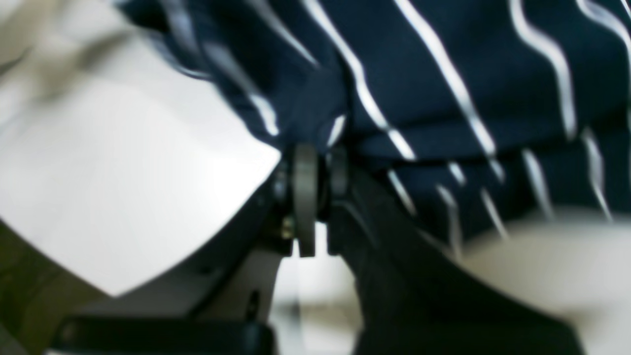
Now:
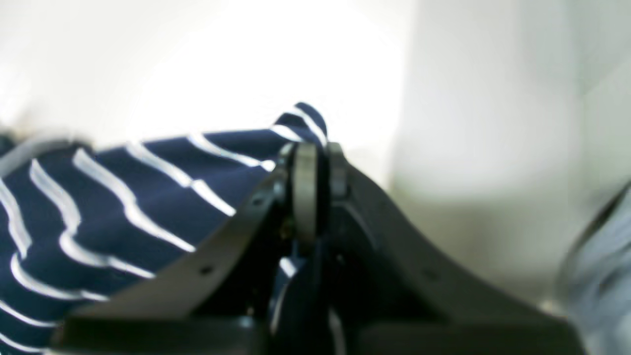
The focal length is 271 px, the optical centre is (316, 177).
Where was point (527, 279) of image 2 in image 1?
out of view
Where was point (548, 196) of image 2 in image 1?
out of view
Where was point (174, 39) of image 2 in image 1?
out of view
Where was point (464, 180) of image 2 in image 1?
out of view
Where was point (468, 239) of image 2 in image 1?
out of view
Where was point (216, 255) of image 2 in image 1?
on the gripper
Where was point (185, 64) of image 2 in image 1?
out of view
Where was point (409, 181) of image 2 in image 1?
out of view
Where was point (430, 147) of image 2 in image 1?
out of view
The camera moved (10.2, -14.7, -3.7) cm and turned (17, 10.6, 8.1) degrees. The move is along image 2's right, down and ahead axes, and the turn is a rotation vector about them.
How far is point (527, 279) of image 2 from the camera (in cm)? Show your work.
Same point in image 1: out of view, so can't triangulate
Depth ≈ 23.2 cm
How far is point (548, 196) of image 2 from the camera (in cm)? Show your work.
Same point in image 1: out of view, so can't triangulate
Depth ≈ 24.4 cm
